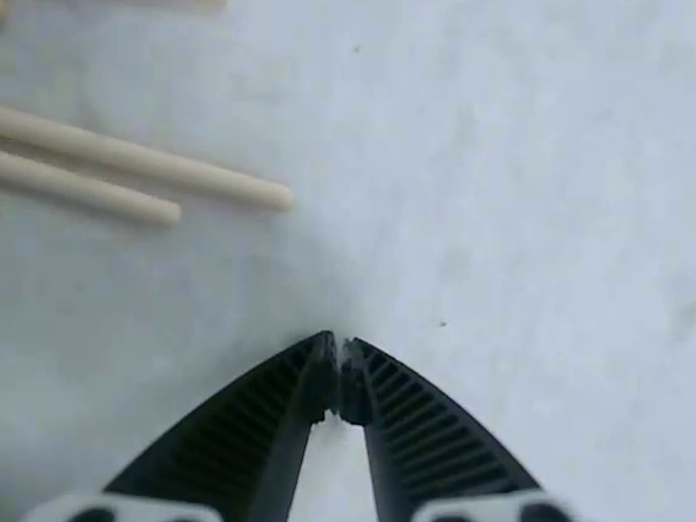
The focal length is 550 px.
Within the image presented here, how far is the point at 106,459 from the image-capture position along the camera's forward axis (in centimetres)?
14.0

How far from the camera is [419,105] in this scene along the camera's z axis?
13.8 cm

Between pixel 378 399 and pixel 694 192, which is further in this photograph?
pixel 694 192

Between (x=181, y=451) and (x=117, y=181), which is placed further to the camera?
(x=117, y=181)

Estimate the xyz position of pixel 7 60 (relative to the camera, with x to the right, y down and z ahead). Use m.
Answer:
(-0.075, -0.044, 0.125)

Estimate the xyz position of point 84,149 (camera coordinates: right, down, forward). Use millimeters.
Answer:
(-59, -25, 127)

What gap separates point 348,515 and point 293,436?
5.9 cm

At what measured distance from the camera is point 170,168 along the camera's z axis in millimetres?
130

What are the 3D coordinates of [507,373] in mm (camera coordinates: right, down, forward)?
(44, 31, 151)

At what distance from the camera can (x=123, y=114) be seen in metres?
0.13

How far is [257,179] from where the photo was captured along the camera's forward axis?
133mm

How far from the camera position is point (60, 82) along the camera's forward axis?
0.415 feet

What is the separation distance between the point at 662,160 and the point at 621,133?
1.4 cm

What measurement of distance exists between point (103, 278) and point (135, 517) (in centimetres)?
7.2

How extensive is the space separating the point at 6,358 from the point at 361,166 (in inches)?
3.80

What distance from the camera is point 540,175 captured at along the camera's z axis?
0.14 metres

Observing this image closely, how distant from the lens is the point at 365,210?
0.457 feet

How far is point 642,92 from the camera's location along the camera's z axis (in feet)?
0.47

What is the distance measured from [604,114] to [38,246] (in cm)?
14.4

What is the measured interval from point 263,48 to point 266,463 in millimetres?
92

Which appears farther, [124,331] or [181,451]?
[124,331]
